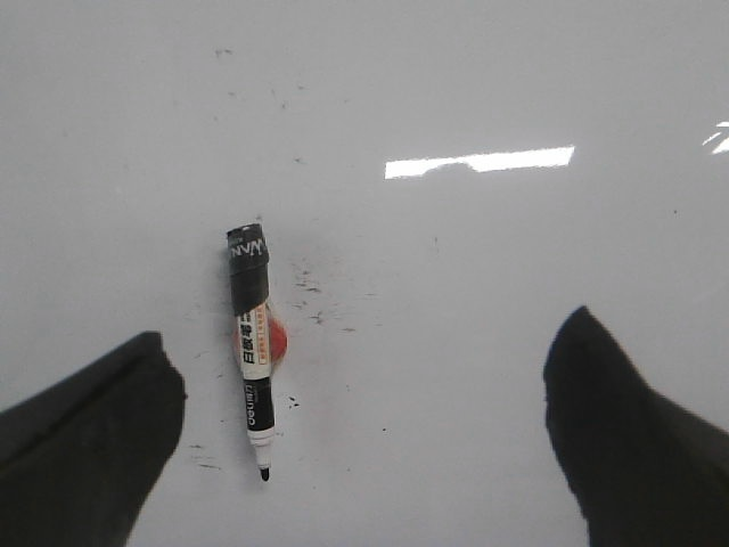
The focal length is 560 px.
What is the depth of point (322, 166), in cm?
31.6
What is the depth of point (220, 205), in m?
0.314
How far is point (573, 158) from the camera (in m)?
0.323
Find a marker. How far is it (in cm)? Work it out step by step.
Position in the image: (246, 247)
Endpoints: (246, 226), (263, 480)
Size in pixels = sqrt((263 - 246)^2 + (480 - 226)^2) = 255 px
Real size ≈ 13.9 cm
Depth = focal length * real size / size in pixels = 560 * 13.9 / 255 = 30.5 cm
